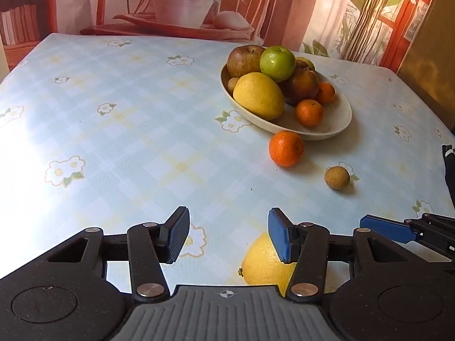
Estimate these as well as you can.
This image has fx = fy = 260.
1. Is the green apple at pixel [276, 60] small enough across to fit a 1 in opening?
No
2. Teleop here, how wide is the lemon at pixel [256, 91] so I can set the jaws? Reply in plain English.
Just about 2.4 in.
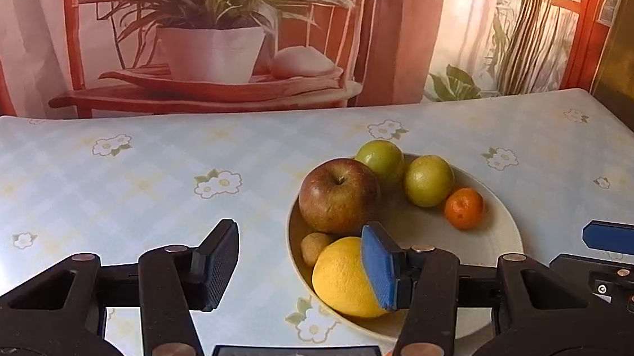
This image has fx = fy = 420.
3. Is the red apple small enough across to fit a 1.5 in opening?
No
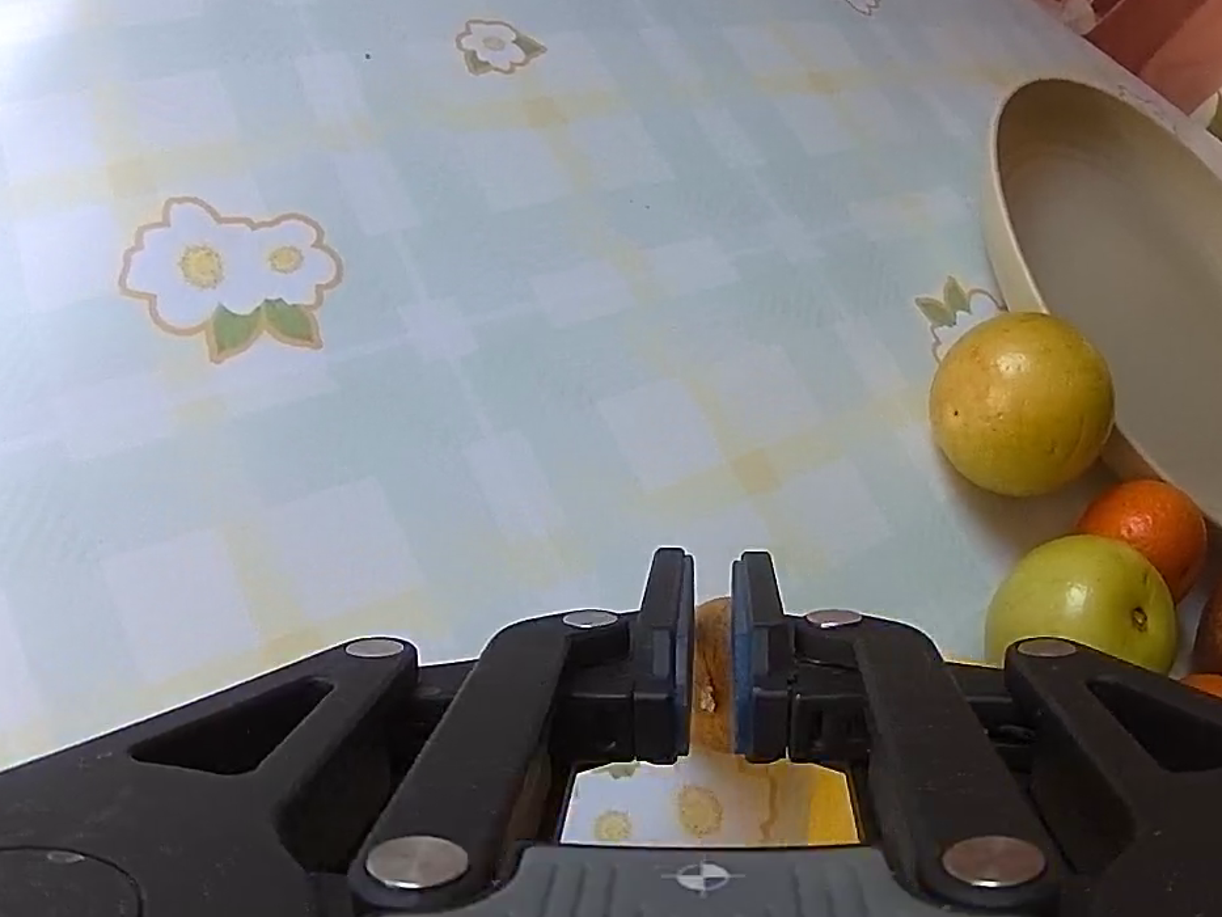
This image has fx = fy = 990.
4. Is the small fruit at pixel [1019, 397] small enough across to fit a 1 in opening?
No
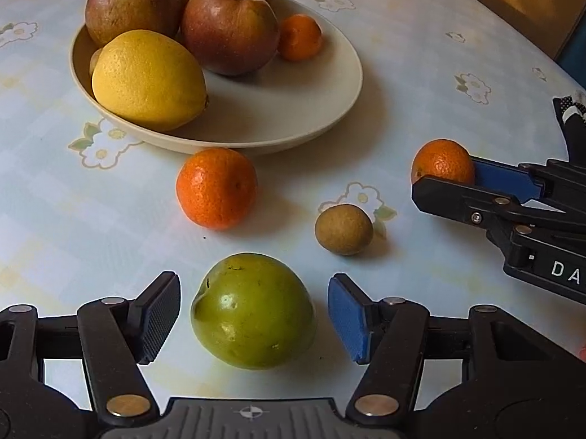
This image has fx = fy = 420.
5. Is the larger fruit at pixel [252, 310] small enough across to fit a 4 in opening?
Yes
